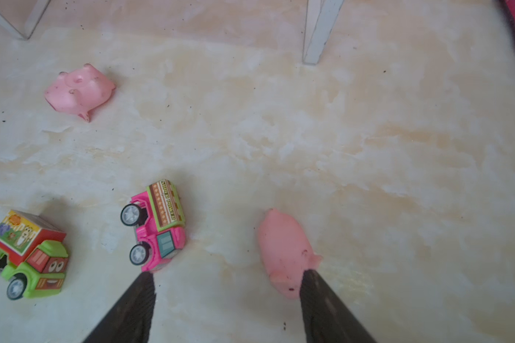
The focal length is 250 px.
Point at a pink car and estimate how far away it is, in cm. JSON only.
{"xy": [154, 215], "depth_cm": 15.5}
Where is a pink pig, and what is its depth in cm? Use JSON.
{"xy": [80, 90], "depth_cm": 19.3}
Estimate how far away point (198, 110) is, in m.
0.209
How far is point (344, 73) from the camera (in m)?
0.210
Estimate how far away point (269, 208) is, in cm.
17.7
